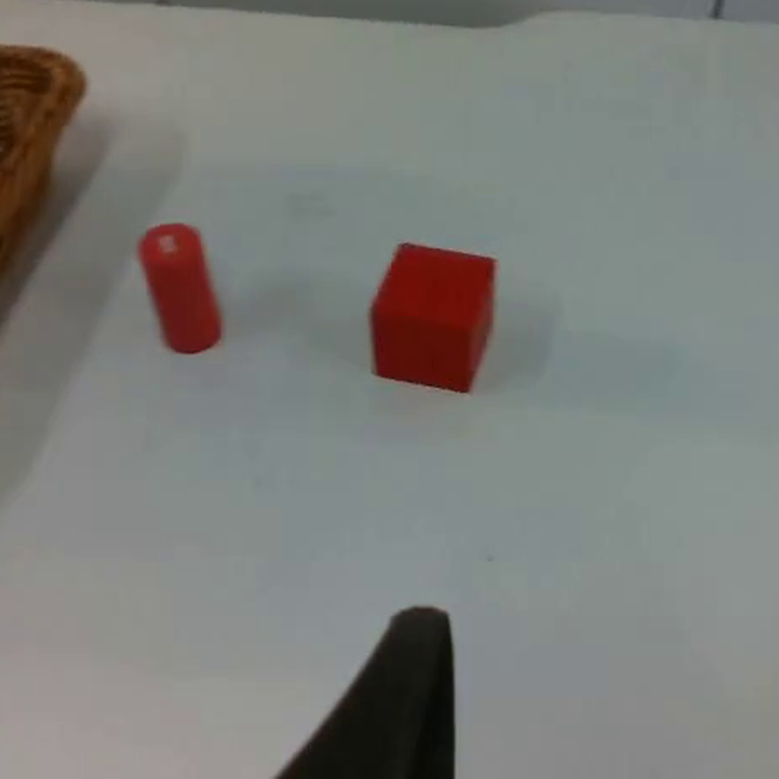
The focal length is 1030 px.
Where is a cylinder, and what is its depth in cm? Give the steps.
Location: (179, 289)
Edge pixels: (163, 225), (201, 350)
Apparent size = √((201 - 163)² + (350 - 225)²) = 131 px
Physical size ≈ 6.5 cm
Distance = focal length · physical size / apparent size = 1030 · 6.5 / 131 = 51.1 cm
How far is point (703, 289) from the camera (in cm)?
55.3
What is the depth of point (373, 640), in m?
0.42
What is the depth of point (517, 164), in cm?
62.2
